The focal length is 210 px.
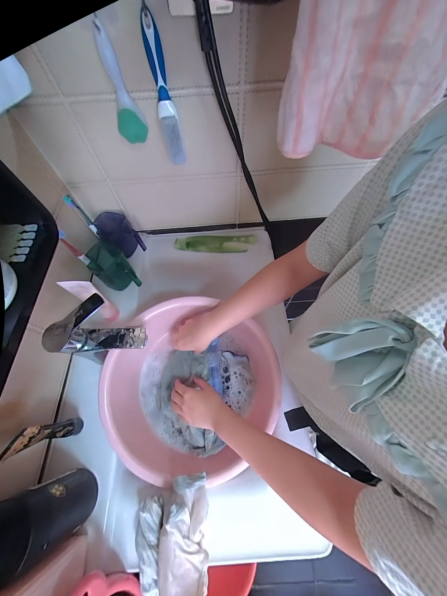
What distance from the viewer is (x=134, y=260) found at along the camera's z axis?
0.615 meters

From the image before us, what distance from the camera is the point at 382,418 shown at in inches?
7.04

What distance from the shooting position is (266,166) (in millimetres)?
484

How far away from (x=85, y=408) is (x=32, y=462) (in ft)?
0.358

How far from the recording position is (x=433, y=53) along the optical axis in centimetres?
19.2

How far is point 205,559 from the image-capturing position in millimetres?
319

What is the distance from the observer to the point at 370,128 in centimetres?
24.0

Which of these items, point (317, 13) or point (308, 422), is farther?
point (308, 422)

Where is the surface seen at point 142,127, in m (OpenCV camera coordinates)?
(-0.146, -0.309, 0.384)

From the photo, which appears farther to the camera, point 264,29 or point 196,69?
point 196,69

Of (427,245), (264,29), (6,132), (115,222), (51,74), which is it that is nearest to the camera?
(427,245)

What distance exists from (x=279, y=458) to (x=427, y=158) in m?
0.381

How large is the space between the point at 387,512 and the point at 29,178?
733 millimetres

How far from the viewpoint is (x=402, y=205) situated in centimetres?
17.6

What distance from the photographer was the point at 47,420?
383 millimetres

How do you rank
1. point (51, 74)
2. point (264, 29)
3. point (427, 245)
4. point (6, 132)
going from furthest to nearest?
point (6, 132) > point (51, 74) > point (264, 29) > point (427, 245)

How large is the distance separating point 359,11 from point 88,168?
501 mm

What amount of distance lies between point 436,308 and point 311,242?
19.0cm

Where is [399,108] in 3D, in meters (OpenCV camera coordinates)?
(0.182, -0.197, 0.221)

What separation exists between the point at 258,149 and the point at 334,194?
0.255 meters

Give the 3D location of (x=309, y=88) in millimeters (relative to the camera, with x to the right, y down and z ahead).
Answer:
(86, -210, 213)

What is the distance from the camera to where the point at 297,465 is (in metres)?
0.302

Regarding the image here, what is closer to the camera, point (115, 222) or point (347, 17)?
point (347, 17)
